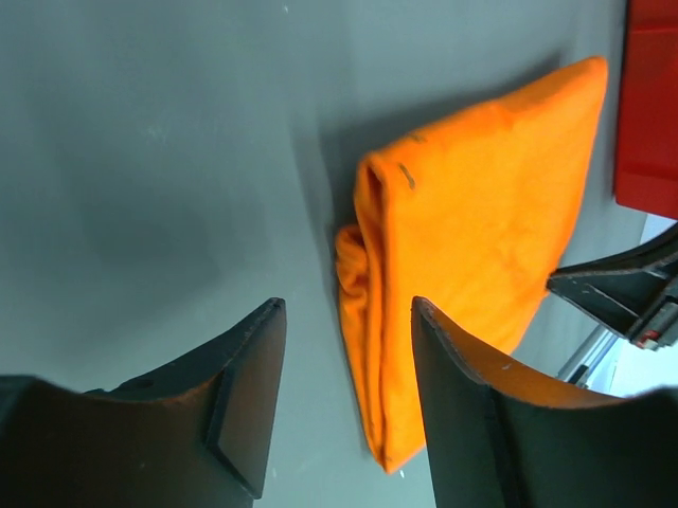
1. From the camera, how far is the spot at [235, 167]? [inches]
5.7in.
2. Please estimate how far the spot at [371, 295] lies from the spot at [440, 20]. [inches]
5.1in.
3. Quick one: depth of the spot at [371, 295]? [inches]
7.2in.
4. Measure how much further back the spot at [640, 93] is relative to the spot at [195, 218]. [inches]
9.0in.
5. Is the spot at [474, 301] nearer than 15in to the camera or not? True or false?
True.
